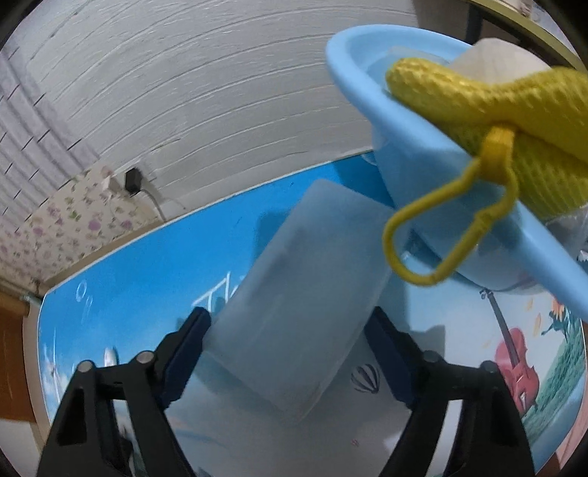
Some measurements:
From where the picture was taken, point (x=126, y=151) is about 488 mm away.
Of the two, point (x=107, y=237) and point (x=354, y=413), the farther is point (x=107, y=237).
The actual distance between point (x=107, y=237) and point (x=120, y=309) is close to 866 mm.
In this image, the depth of point (x=395, y=310) is roughly 116 mm.
From the lens, point (x=120, y=309) is about 137 mm away.
